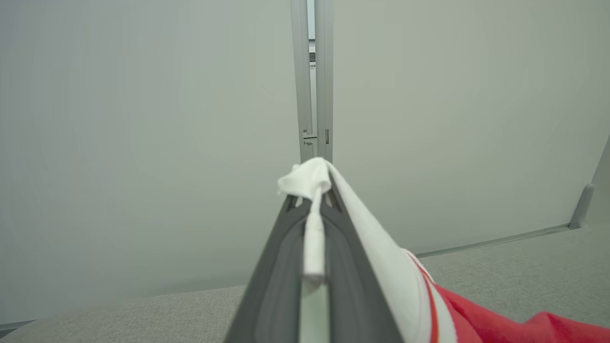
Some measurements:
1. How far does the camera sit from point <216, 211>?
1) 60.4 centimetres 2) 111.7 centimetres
1) 60.4 centimetres
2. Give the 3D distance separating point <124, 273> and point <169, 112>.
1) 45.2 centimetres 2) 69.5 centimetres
1) 45.2 centimetres
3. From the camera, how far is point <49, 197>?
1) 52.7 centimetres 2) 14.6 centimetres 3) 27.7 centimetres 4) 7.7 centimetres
1) 52.7 centimetres
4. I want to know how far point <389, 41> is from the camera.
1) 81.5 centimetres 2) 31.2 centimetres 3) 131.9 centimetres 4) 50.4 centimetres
4) 50.4 centimetres
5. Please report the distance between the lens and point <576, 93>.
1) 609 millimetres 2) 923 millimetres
1) 609 millimetres
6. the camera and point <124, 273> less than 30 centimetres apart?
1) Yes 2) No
2) No
